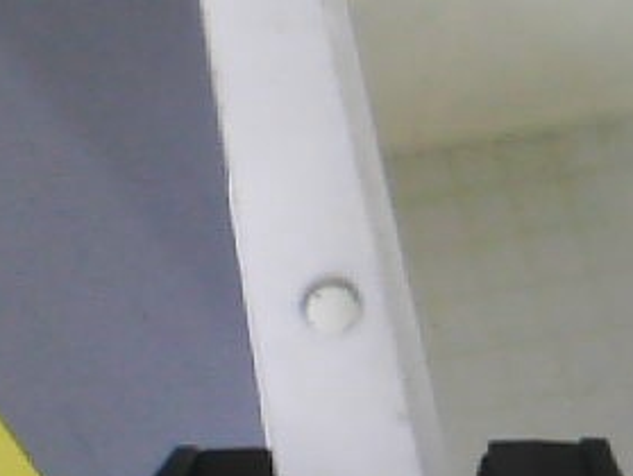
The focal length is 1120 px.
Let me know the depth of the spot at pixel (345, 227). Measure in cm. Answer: 11.5 cm
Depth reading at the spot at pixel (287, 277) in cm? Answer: 11.4 cm
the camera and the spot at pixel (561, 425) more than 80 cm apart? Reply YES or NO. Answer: NO
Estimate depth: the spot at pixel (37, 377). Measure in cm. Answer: 101.6 cm
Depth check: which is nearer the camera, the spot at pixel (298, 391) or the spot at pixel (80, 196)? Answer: the spot at pixel (298, 391)
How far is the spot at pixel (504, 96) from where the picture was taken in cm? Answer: 35.1 cm
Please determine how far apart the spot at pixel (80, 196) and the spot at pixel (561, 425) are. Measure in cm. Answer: 76.5 cm
